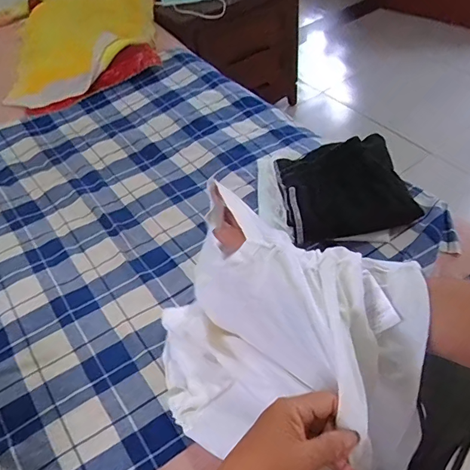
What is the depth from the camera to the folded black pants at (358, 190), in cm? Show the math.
Edges: (286, 221), (410, 192)
True size parallel to the image plane ≈ 22.0 cm
Size in pixels = sqrt((410 - 286)^2 + (221 - 192)^2) = 127 px
Focal length ≈ 420 px
Distance from the camera = focal length * true size / size in pixels = 420 * 22.0 / 127 = 72.8 cm
